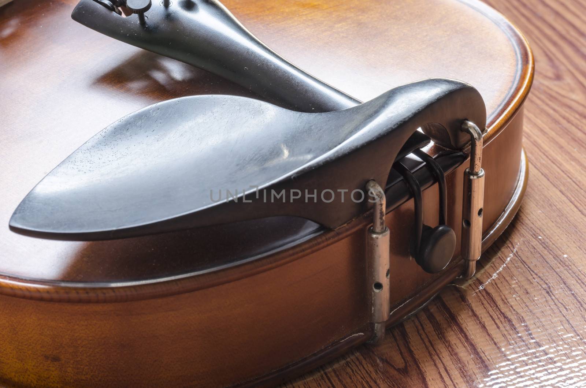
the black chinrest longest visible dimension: 12.0 cm
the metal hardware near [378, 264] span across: 0.6 cm
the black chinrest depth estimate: 26.1 cm
